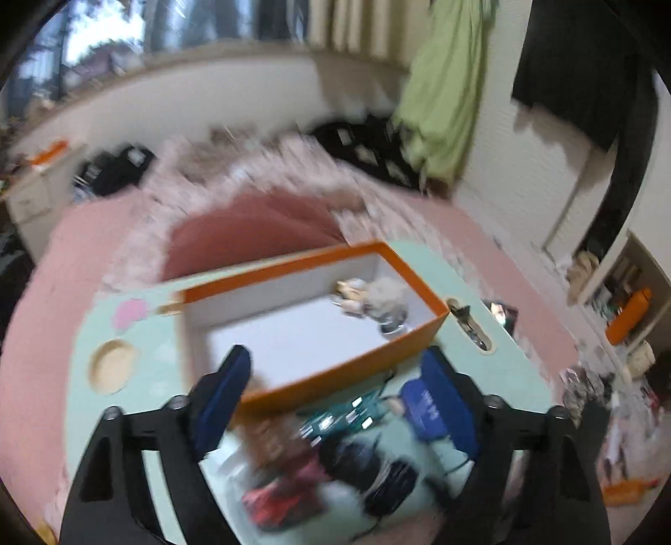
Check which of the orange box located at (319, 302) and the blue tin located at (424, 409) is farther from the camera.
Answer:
the orange box
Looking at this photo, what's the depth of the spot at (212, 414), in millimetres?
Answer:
68 millimetres
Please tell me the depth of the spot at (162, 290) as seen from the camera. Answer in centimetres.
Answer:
29.5 centimetres
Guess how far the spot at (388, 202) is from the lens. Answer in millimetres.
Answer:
816 millimetres
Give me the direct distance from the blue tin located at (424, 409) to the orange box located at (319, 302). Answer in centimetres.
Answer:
16.9 centimetres
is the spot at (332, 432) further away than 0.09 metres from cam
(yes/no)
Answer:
yes
